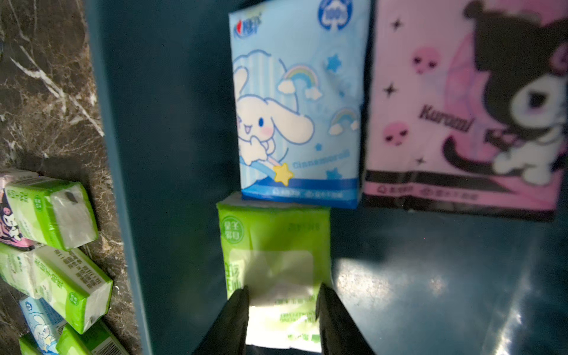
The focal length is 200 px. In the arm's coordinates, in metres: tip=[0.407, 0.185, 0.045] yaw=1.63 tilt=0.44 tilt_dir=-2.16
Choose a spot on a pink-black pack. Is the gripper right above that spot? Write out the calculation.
Pink-black pack: at (461, 108)
Going straight down, the gripper lands at: (282, 296)
Offset right in the picture ≈ 0.056 m
Offset up in the picture ≈ 0.077 m
Picture right, in the arm's axes = (cos(yaw), sin(yaw)) = (cos(1.63), sin(1.63)) = (-0.059, 0.998)
Picture up, in the arm's axes = (-sin(yaw), cos(yaw)) = (-0.998, -0.059)
Move = offset right * picture right + offset up * picture up = 0.056 * (-0.059, 0.998) + 0.077 * (-0.998, -0.059) = (-0.080, 0.051) m
Target = tip + move = (0.407, 0.185) + (-0.080, 0.051) = (0.327, 0.236) m
Distance to move = sqrt((-0.080)^2 + 0.051^2) = 0.095 m
Lined up (within 0.02 m)? 0.095 >= 0.02, so no
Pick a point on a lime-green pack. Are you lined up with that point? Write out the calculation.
Lime-green pack: at (273, 240)
Going straight down, the gripper lands at: (282, 296)
Offset right in the picture ≈ -0.002 m
Offset up in the picture ≈ 0.029 m
Picture right, in the arm's axes = (cos(yaw), sin(yaw)) = (cos(1.63), sin(1.63)) = (-0.059, 0.998)
Picture up, in the arm's axes = (-sin(yaw), cos(yaw)) = (-0.998, -0.059)
Move = offset right * picture right + offset up * picture up = -0.002 * (-0.059, 0.998) + 0.029 * (-0.998, -0.059) = (-0.029, -0.004) m
Target = tip + move = (0.407, 0.185) + (-0.029, -0.004) = (0.378, 0.181) m
Distance to move = sqrt((-0.029)^2 + (-0.004)^2) = 0.029 m
Lined up (within 0.02 m)? 0.029 >= 0.02, so no
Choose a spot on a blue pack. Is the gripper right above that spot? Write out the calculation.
Blue pack: at (294, 108)
Going straight down, the gripper lands at: (282, 296)
Offset right in the picture ≈ 0.006 m
Offset up in the picture ≈ 0.079 m
Picture right, in the arm's axes = (cos(yaw), sin(yaw)) = (cos(1.63), sin(1.63)) = (-0.059, 0.998)
Picture up, in the arm's axes = (-sin(yaw), cos(yaw)) = (-0.998, -0.059)
Move = offset right * picture right + offset up * picture up = 0.006 * (-0.059, 0.998) + 0.079 * (-0.998, -0.059) = (-0.079, 0.001) m
Target = tip + move = (0.407, 0.185) + (-0.079, 0.001) = (0.328, 0.186) m
Distance to move = sqrt((-0.079)^2 + 0.001^2) = 0.079 m
Lined up (within 0.02 m)? 0.079 >= 0.02, so no
